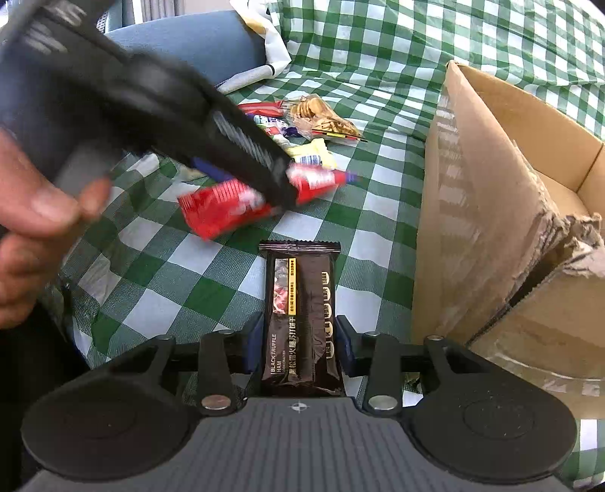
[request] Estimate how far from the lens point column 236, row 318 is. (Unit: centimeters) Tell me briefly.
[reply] Estimated at 17.4 cm.
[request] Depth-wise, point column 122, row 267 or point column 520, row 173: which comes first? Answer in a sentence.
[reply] It's point column 520, row 173.
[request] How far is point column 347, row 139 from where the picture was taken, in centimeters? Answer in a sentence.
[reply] I'd estimate 32.2 cm.
